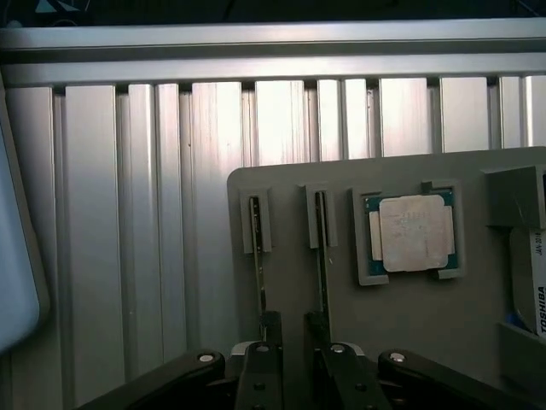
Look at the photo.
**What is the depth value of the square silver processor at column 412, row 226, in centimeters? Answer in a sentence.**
Looking through the camera, the square silver processor at column 412, row 226 is about 19.3 centimeters away.

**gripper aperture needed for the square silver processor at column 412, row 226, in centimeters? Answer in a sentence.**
To grasp the square silver processor at column 412, row 226, the gripper must open about 4.8 centimeters.

